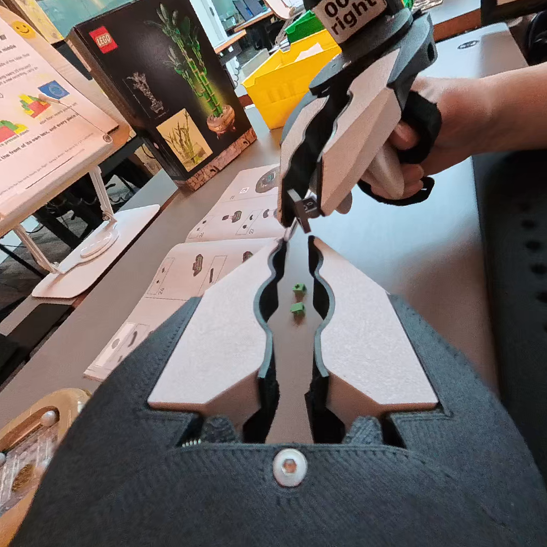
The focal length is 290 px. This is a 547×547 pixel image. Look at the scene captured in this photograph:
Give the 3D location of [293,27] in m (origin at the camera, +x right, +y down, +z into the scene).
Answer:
(0.056, -0.655, 0.749)

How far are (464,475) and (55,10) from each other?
5.929 m

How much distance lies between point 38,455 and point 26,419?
0.111 ft

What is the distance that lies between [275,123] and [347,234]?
423 mm

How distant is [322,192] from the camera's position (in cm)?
11.8

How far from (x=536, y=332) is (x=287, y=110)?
569mm

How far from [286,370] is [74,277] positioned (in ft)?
1.452

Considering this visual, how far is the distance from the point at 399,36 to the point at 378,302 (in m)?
0.157

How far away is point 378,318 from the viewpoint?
8.4 centimetres

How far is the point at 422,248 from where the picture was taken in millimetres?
244

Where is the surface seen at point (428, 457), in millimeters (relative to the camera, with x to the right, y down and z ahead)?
(30, 35, 53)

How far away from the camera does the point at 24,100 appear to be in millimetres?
427

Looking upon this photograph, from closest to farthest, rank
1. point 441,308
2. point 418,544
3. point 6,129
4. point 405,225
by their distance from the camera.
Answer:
point 418,544 → point 441,308 → point 405,225 → point 6,129

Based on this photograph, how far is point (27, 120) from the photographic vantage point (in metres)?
0.423

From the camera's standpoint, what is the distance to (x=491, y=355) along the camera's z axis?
16.8 centimetres

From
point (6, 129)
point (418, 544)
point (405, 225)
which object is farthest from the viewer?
point (6, 129)

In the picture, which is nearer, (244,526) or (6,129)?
(244,526)

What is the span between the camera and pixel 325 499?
4.7 centimetres

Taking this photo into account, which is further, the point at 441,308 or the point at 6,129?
the point at 6,129

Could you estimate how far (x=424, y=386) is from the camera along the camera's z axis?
0.065 metres

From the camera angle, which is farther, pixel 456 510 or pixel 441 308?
pixel 441 308

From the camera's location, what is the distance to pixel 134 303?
1.254 feet

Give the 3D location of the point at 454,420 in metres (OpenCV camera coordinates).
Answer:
(0.038, 0.031, 0.058)
